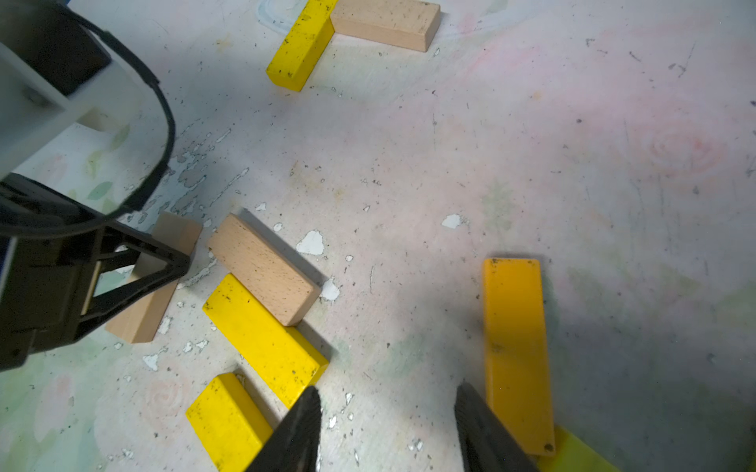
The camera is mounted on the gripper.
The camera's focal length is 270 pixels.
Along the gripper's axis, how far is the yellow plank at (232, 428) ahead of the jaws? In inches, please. That'd be 1.3 in.
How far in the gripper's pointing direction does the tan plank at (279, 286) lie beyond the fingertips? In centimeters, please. Close to 8.3 cm.
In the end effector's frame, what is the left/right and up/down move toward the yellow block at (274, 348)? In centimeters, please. The alignment correction needed for the yellow block at (274, 348) in the tool frame is 6.7 cm to the left and 4.1 cm down.
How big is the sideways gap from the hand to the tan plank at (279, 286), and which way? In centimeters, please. 6.8 cm to the left, more or less.
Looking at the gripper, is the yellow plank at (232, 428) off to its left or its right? Left.
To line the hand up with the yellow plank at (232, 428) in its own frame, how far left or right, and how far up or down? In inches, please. Aligning the claw with the yellow plank at (232, 428) in the gripper's own frame takes 3.5 in to the left and 3.0 in down.
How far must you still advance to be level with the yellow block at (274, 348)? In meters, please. Still 0.058 m.
